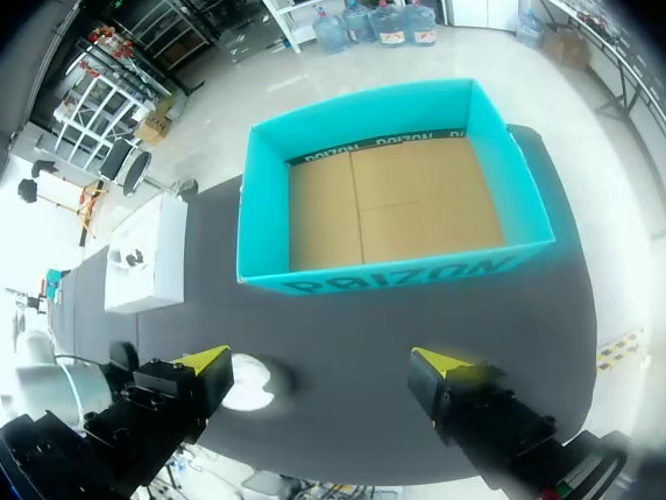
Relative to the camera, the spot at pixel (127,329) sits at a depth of 0.618 m.
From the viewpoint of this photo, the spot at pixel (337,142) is 0.458 m away.
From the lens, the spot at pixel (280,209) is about 0.452 m away.
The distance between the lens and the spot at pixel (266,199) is 0.405 m.
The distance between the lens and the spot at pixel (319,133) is 0.427 m.
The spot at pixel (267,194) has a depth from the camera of 0.412 m.
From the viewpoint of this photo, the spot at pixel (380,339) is 0.380 m away.
